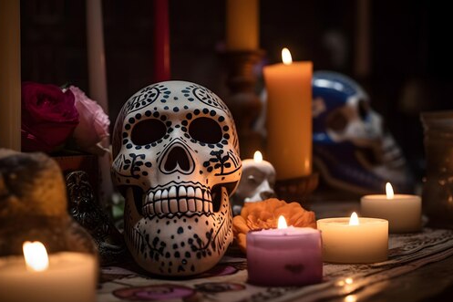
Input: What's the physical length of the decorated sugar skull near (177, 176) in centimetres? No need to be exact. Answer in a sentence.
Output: The span of the decorated sugar skull near (177, 176) along its longest direction is 13 centimeters.
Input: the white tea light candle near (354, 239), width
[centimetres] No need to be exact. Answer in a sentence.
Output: From the image, the width of the white tea light candle near (354, 239) is estimated at 4 centimeters.
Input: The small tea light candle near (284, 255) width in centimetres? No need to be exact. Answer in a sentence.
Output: The small tea light candle near (284, 255) is roughly 4 centimeters across.
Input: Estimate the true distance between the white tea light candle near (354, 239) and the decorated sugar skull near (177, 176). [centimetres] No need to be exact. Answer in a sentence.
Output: From the white tea light candle near (354, 239) to the decorated sugar skull near (177, 176) it is 13 centimeters.
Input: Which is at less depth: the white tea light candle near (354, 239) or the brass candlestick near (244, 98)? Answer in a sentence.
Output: From the camera's viewpoint, the closer of the white tea light candle near (354, 239) and the brass candlestick near (244, 98) is the white tea light candle.
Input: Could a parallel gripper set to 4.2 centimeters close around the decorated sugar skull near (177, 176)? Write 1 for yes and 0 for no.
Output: 0
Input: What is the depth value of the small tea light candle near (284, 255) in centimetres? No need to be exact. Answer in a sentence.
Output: The small tea light candle near (284, 255) is at a depth of 66 centimeters.
